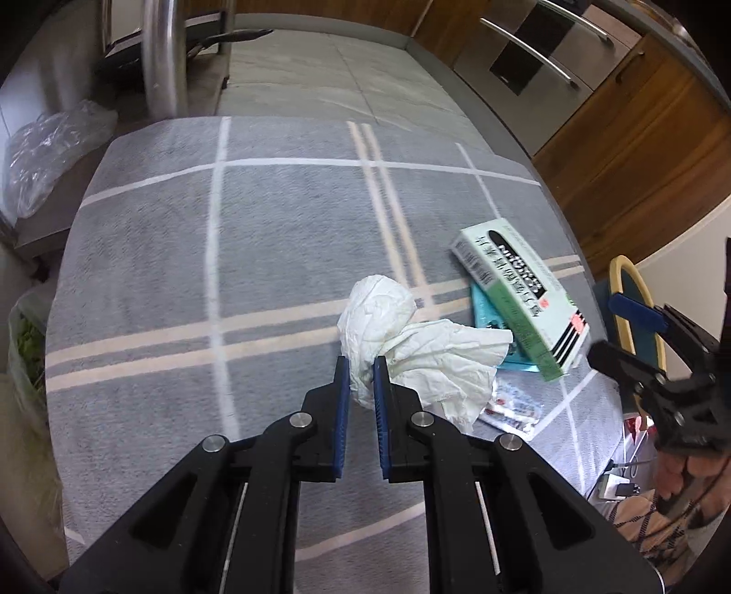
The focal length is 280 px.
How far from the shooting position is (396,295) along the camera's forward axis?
0.136 m

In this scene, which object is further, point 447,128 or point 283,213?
point 447,128

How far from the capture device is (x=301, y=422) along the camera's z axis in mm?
73

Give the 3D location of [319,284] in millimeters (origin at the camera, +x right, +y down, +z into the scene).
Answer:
(-24, -9, 160)

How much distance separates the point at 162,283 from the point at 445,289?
0.180m

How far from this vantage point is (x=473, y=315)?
0.189 metres

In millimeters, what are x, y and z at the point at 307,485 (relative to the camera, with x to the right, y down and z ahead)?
(-27, 92, 116)

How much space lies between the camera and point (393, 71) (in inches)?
33.55

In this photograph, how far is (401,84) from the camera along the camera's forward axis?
2.662 ft

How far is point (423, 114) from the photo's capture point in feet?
2.436

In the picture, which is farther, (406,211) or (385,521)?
(406,211)

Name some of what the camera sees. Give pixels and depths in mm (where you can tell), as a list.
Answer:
- crumpled white tissue (411, 338): 125 mm
- grey plaid cloth (229, 256): 148 mm
- clear plastic bag (50, 151)

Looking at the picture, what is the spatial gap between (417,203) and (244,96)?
0.653 m

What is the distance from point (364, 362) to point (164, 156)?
20.6 centimetres

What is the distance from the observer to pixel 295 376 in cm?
13.7

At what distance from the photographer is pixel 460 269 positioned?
201 mm

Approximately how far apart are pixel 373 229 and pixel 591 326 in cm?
26.5
